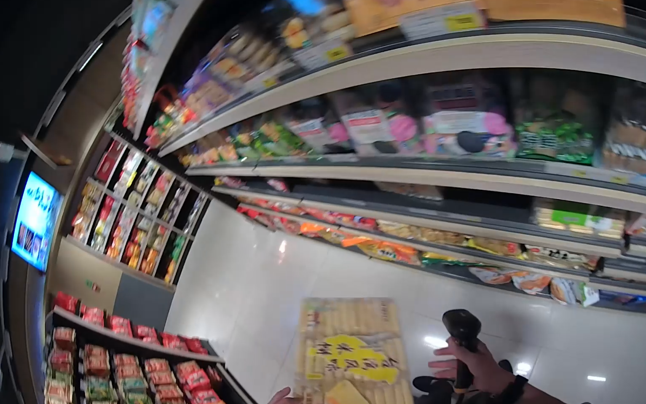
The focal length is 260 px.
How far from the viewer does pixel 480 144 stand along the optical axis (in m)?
0.370

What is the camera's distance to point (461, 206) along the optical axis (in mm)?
684

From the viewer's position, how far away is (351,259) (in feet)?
5.798

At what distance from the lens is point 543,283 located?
2.534 ft

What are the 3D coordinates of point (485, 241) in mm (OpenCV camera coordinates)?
(584, 142, 795)

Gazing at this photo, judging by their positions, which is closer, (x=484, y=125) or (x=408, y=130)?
(x=484, y=125)

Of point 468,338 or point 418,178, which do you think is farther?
point 418,178

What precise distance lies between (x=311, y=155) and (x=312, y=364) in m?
0.526

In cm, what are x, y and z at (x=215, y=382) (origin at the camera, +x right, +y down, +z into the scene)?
(-101.1, 156.4, 173.9)

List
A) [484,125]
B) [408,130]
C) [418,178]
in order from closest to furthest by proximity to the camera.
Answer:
[484,125] < [408,130] < [418,178]

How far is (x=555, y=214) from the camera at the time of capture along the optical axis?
433mm

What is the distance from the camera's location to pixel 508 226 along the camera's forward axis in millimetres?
578

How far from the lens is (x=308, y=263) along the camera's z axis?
2.155m

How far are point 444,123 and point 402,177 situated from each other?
351mm

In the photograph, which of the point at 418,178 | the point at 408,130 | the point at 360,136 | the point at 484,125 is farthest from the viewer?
the point at 418,178

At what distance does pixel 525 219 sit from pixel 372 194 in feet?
1.716

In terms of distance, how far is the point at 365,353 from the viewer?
1.324 feet

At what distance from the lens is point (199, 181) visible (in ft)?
6.036

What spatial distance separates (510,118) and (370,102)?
0.244 metres

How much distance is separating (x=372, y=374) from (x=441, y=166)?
16.78 inches

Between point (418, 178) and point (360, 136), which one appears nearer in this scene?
point (360, 136)

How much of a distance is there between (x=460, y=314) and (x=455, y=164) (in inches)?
11.59

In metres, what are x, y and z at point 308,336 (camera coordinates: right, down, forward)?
(-0.032, 0.248, 0.436)
